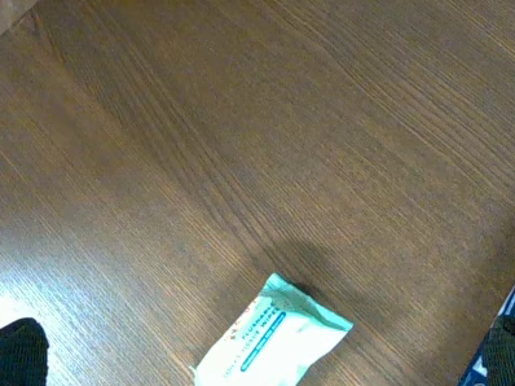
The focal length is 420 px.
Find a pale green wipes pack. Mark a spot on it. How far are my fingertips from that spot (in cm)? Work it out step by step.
Where the fingertips would meet: pixel (277, 341), depth ≈ 9.5 cm
Pale green wipes pack: pixel (287, 329), depth ≈ 28.8 cm
Ahead = object depth - fingertip depth = 28.8 - 9.5 = 19.3 cm
Right of the fingertips ≈ 0.5 cm
Down from the fingertips ≈ 6.0 cm
Distance = √(ahead² + right² + down²) = √(19.3² + 0.5² + 6.0²) = 20.2 cm
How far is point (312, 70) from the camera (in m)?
0.376
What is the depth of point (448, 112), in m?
0.354
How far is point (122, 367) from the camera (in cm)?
34.2
